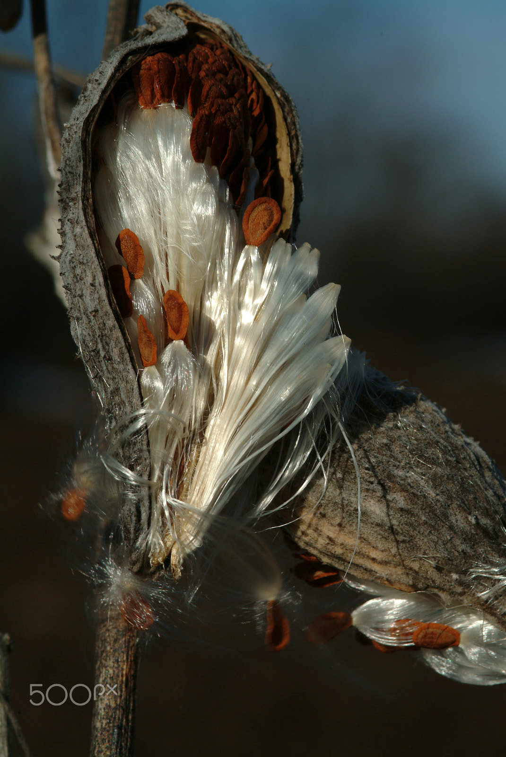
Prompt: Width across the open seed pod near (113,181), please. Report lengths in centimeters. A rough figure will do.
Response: 4 cm

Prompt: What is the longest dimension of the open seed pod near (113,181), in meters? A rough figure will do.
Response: 0.09 m

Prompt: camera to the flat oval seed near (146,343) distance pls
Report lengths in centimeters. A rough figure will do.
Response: 9 cm

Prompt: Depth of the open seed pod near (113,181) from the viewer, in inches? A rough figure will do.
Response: 4 in

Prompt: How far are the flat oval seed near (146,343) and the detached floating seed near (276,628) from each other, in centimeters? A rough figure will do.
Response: 6 cm

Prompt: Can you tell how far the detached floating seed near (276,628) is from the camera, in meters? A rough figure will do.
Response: 0.11 m

